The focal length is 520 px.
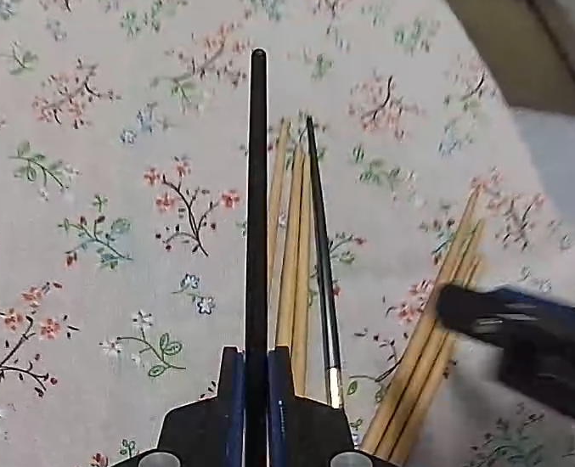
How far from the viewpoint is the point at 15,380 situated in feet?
0.73

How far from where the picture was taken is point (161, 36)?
0.34m

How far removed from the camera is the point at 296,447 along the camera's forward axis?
0.09 meters

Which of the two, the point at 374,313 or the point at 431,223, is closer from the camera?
the point at 374,313

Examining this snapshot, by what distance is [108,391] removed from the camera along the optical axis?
22.9 cm

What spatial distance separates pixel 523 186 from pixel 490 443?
0.18 m

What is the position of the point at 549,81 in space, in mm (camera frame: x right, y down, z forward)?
(530, -303, 929)

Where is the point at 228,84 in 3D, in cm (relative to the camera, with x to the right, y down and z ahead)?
(-3.8, -9.7, 33.1)

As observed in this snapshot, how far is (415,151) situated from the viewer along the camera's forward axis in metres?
0.33

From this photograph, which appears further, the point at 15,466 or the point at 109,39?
the point at 109,39

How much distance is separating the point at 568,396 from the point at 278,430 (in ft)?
0.24

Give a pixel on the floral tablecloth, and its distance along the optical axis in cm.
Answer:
[5,106], 29.1 cm

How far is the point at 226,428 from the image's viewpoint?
0.09m

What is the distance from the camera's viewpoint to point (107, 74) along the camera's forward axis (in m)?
0.32

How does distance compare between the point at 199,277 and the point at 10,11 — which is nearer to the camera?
the point at 199,277

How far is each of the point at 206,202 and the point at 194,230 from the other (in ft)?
0.06

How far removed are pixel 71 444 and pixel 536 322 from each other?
20.1 centimetres

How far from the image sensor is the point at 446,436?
24.6 cm

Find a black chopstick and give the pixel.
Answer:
[257, 191]
